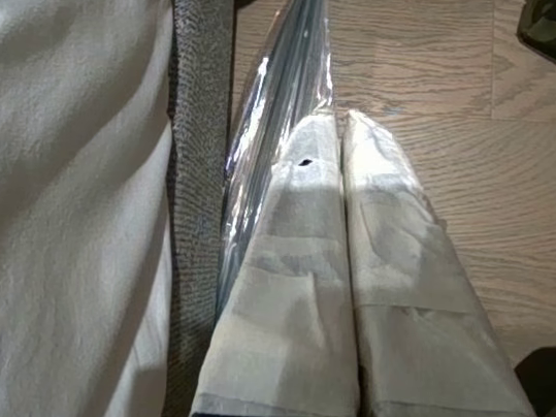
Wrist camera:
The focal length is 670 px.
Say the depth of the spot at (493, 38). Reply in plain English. The spot at (493, 38) sits about 66.5 cm away.
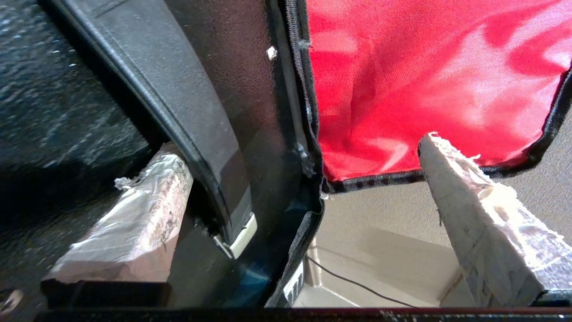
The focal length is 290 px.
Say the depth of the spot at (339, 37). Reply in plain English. The spot at (339, 37) sits about 18.9 cm away.
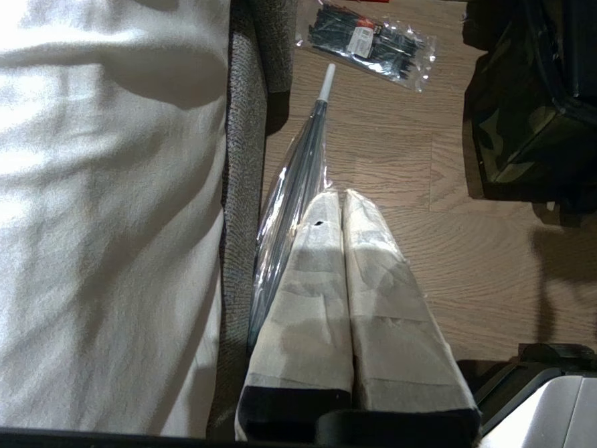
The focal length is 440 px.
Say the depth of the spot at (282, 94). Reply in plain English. The spot at (282, 94) sits about 67.5 cm away.
